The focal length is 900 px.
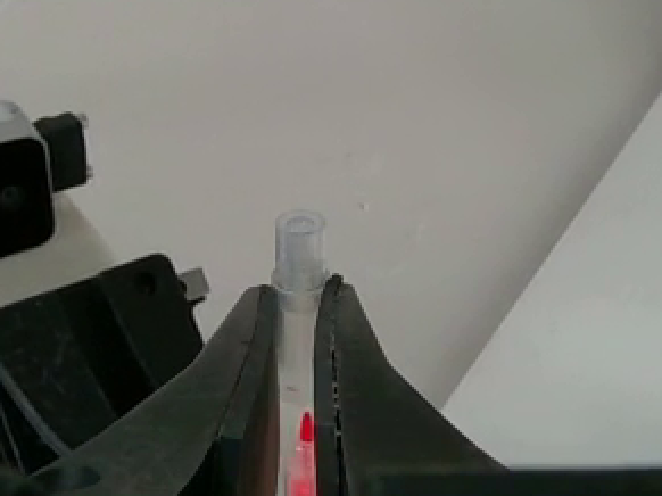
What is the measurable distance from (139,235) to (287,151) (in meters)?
0.159

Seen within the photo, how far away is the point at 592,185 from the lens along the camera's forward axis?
3.029ft

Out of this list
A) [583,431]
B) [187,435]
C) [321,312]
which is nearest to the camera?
[187,435]

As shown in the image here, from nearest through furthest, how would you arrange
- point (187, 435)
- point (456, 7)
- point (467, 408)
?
1. point (187, 435)
2. point (467, 408)
3. point (456, 7)

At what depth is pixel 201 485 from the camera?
7.2cm

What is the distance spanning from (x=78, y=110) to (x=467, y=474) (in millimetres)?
823

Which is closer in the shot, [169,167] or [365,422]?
[365,422]

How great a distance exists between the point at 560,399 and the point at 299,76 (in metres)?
0.382

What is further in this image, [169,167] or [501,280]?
[501,280]

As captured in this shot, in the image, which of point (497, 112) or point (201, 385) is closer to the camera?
point (201, 385)

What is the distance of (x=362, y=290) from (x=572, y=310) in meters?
0.202

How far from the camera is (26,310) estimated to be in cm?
24.4

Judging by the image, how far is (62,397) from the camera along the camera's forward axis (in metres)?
0.233

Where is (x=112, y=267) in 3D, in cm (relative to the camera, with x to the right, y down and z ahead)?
(-6.2, 0.5, 25.7)

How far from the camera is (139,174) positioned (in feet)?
2.709

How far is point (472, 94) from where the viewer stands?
894 mm

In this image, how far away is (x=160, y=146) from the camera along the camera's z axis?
0.829 m

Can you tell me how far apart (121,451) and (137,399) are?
0.531 ft

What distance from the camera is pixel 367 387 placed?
98 millimetres

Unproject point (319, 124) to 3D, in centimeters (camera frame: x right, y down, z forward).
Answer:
(-1.1, -12.0, 86.1)

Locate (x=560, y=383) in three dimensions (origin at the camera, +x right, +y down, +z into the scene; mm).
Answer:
(183, 107, 722)

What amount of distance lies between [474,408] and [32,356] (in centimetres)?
61.6

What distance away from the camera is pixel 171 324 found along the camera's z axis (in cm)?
25.5
